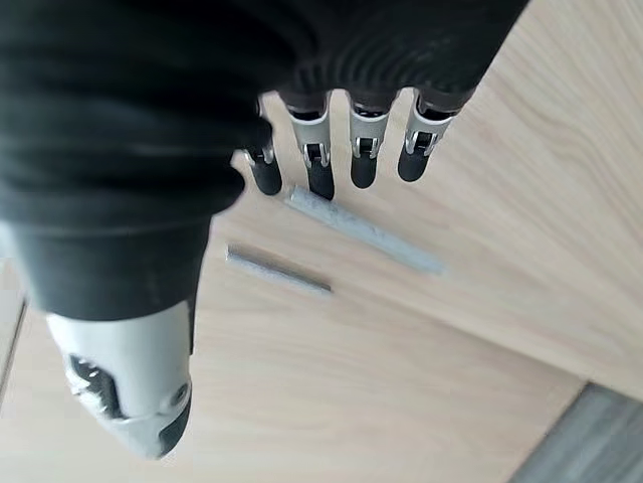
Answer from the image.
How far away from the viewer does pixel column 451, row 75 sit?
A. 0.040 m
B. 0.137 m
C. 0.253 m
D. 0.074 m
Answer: D.
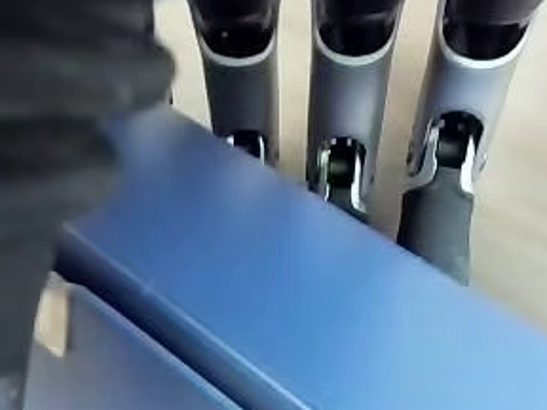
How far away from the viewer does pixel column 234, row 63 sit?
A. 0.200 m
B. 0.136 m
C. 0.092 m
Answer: B.
